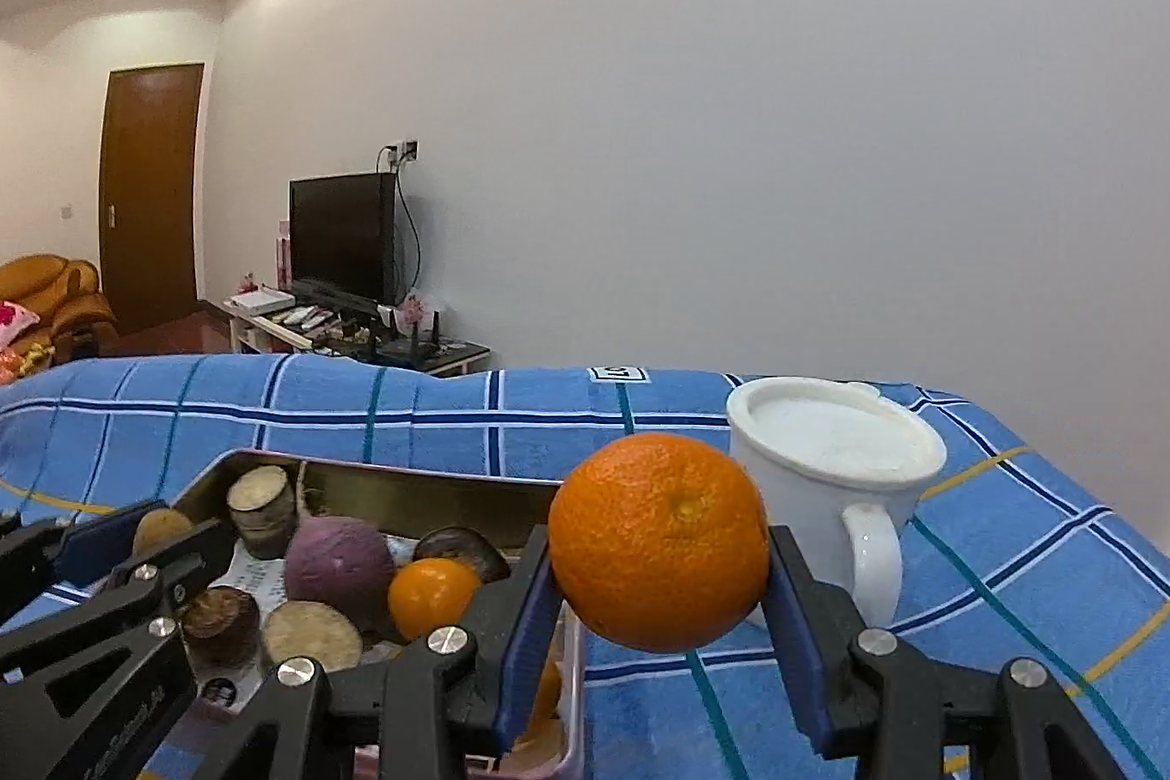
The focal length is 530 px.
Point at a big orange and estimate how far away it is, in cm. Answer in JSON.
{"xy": [658, 526], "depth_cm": 9.6}
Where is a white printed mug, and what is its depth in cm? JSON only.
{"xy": [840, 461], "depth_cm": 19.2}
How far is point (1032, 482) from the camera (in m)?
0.267
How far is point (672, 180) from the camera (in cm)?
118.3
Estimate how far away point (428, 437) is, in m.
0.281
